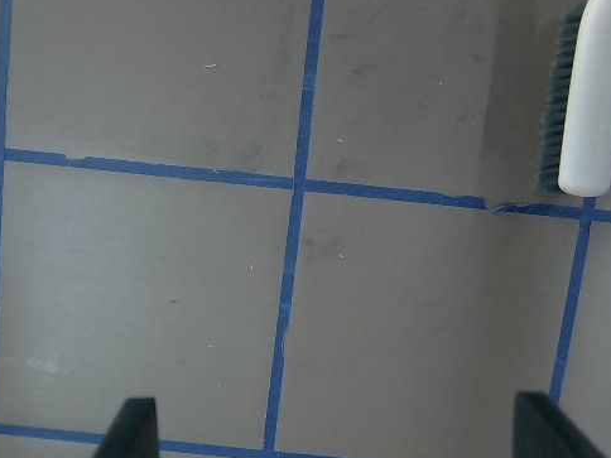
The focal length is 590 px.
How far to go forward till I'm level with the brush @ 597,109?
26.5cm
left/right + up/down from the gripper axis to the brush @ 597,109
right by 20.3cm and up by 9.3cm
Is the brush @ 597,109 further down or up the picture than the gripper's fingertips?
up
